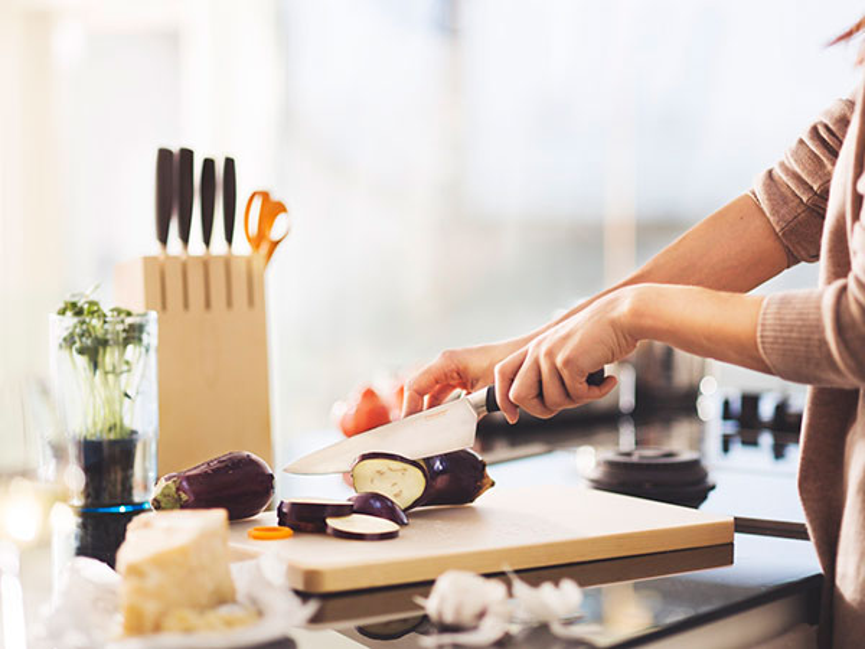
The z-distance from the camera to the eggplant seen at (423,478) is 138 centimeters.
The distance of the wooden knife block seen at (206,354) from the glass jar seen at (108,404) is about 18 centimeters.
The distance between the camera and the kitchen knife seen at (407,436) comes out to 141 centimeters.
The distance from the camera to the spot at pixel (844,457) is 130 centimeters.
